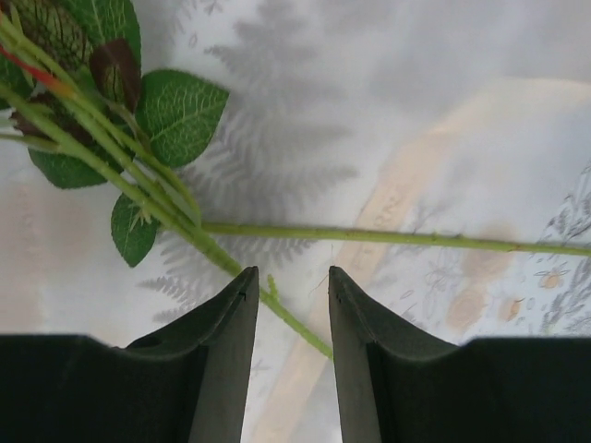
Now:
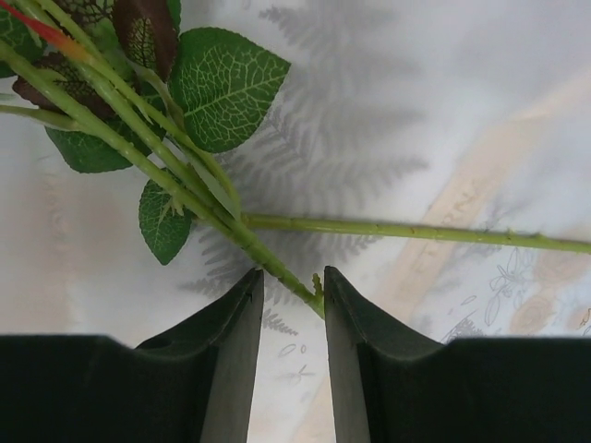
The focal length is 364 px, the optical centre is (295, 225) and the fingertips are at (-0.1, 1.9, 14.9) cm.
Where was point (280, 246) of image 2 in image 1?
[231, 247]
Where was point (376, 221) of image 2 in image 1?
[315, 226]
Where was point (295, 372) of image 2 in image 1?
[252, 366]
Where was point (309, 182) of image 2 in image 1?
[254, 189]
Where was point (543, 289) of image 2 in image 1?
[473, 283]
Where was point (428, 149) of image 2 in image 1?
[356, 159]
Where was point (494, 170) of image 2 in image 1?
[415, 177]
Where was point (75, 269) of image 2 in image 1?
[45, 269]
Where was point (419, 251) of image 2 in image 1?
[356, 249]
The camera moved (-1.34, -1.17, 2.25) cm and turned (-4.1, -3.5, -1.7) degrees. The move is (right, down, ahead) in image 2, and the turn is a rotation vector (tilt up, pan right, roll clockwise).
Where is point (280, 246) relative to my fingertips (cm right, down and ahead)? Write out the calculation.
Match in image 1: (231, 247)
Lens distortion: small
Without the rotation = (231, 247) rotated by (4.1, 3.5, 1.7) degrees = (254, 219)
Shift in y = 219 - 246 = -27 px
Pixels from centre = 219 - 225 = -6 px
Depth = (focal length * move down - pixels from centre * move ahead) / shift = (364 * (-1.17) - (-6) * 2.25) / (-27) = (-425.88 - (-13.5)) / (-27) = -412.38 / (-27) = 15.3 cm
Right of the camera = (x - centre x) * depth / focal length = (280 - 295) * 15.3 / 364 = -0.6 cm
Down from the camera = (y - centre y) * depth / focal length = (246 - 225) * 15.3 / 364 = 0.9 cm
From the fingertips = (right, down, depth) - fingertips = (-0.6, 0.9, 15.3) - (-0.1, 1.9, 14.9) = (-0.5, -1.0, 0.4) cm
Between the fingers? maybe
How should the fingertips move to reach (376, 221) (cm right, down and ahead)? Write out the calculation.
Match in image 1: (315, 226)
Lens distortion: small
Without the rotation = (315, 226) rotated by (4.1, 3.5, 1.7) degrees = (338, 201)
Shift in x = 338 - 376 = -38 px
Pixels from centre = 338 - 295 = 43 px
Depth = (focal length * move right - pixels from centre * move ahead) / shift = (364 * (-1.34) - 43 * 2.25) / (-38) = (-487.76 - 96.75) / (-38) = -584.51 / (-38) = 15.4 cm
Right of the camera = (x - centre x) * depth / focal length = (376 - 295) * 15.4 / 364 = 3.4 cm
Down from the camera = (y - centre y) * depth / focal length = (221 - 225) * 15.4 / 364 = -0.2 cm
From the fingertips = (right, down, depth) - fingertips = (3.4, -0.2, 15.4) - (-0.1, 1.9, 14.9) = (3.5, -2.1, 0.5) cm
Between the fingers? no
